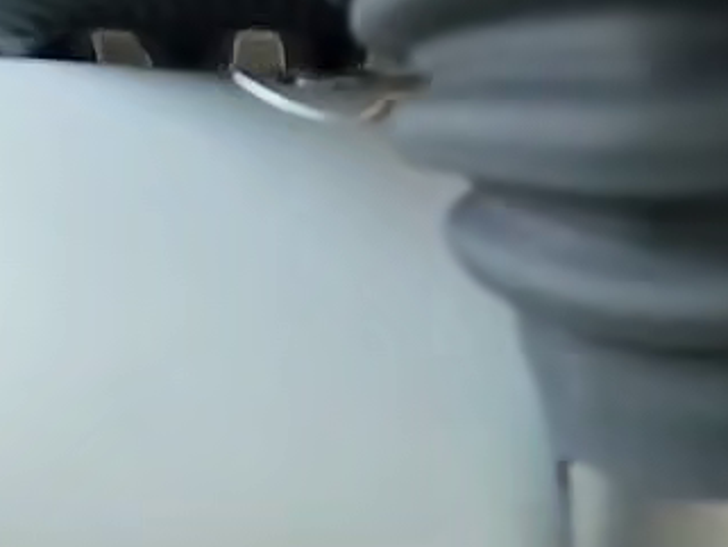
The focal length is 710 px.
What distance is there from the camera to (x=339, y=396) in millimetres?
80

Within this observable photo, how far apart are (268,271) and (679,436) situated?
0.045 meters

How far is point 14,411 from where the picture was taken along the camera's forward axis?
0.069 meters

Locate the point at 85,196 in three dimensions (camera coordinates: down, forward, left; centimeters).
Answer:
(-0.9, 7.9, 3.1)

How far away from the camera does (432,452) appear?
81 millimetres

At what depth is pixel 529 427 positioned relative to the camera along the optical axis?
0.279 feet

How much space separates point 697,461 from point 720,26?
0.038m

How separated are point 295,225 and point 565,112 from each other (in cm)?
3.5

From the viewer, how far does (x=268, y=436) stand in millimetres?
76

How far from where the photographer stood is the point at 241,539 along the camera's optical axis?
0.242ft

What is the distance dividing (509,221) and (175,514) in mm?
45

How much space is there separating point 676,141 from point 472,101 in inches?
0.65

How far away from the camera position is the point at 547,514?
8.5 centimetres

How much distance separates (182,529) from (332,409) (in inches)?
0.83

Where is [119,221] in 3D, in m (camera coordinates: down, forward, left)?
(-0.006, 0.079, 0.028)

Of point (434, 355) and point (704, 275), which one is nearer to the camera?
point (704, 275)

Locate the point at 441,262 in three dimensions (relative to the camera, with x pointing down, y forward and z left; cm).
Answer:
(-0.1, 8.7, -0.9)

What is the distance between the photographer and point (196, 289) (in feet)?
0.258

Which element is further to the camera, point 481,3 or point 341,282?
point 341,282

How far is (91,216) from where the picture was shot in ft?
0.257
